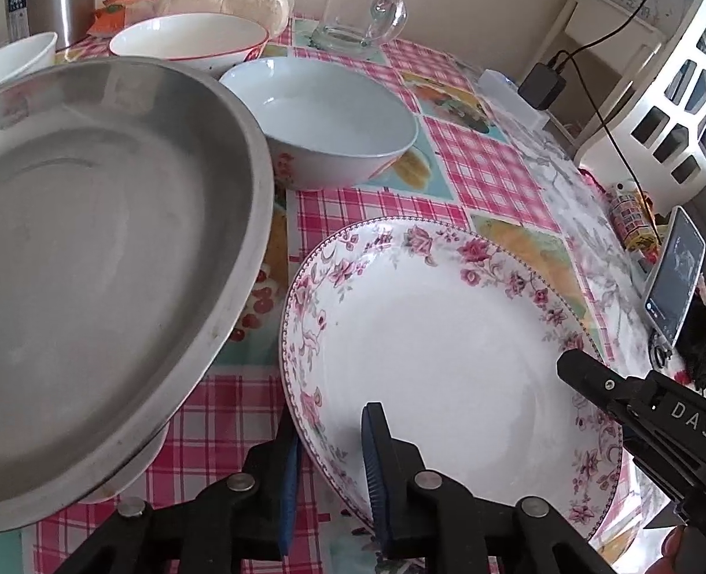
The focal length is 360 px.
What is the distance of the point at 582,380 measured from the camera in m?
0.146

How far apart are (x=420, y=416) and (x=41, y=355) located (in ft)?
0.515

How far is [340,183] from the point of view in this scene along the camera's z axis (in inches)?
6.94

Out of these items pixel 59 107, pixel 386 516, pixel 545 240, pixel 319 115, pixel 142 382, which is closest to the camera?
pixel 386 516

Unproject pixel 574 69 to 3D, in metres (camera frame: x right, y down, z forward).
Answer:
(0.489, -0.489, 0.559)

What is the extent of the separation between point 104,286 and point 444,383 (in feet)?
0.504

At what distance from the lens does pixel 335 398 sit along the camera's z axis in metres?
0.137

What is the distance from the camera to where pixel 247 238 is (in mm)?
107

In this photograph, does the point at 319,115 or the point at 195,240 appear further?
the point at 319,115

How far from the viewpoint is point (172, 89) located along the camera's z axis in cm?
14.3

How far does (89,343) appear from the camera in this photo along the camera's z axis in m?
0.099

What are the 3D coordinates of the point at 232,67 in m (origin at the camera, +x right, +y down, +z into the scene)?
(-0.067, -0.132, 0.172)

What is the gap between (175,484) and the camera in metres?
0.108

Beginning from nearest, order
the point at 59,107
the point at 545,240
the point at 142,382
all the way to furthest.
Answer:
the point at 142,382
the point at 59,107
the point at 545,240

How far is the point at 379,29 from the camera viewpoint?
328 millimetres

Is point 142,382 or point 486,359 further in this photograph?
point 486,359

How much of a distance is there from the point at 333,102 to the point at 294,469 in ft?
0.707

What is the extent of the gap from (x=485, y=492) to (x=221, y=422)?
119 mm

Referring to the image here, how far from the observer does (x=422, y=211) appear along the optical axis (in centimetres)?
23.4

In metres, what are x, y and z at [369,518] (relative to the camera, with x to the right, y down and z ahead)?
(0.006, 0.068, 0.089)

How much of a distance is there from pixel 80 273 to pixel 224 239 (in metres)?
0.062

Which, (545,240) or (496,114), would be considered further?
(496,114)

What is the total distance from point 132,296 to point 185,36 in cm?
23.3
